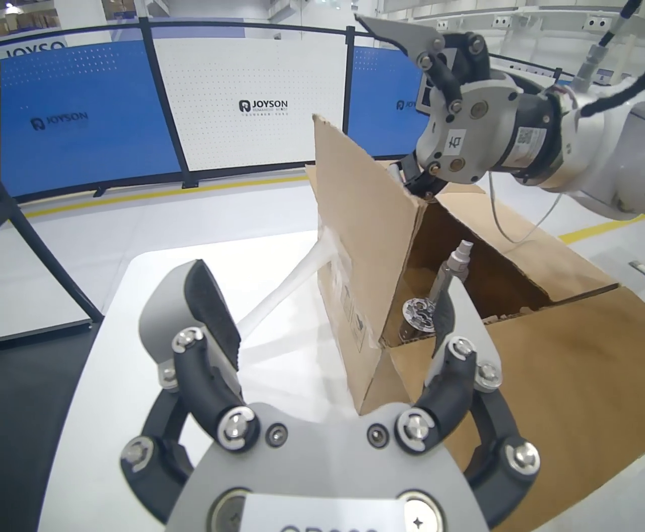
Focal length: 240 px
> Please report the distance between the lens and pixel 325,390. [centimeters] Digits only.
31.5
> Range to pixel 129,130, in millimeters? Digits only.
1748
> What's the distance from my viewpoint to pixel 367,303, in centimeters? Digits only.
20.0
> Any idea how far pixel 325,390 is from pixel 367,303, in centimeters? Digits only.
18.1
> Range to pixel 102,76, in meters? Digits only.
1.494
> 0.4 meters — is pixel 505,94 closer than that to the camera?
yes
